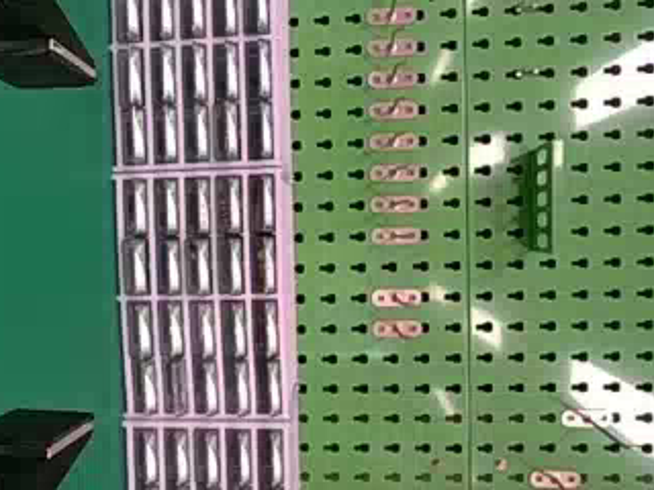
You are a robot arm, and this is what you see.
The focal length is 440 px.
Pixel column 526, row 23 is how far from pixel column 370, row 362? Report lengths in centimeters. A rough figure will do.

59cm

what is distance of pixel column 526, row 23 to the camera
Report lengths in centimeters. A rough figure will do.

69cm

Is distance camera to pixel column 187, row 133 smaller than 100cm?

yes

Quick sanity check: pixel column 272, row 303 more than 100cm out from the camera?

no

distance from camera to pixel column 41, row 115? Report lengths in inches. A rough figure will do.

17in

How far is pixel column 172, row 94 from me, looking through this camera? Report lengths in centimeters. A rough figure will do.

56cm

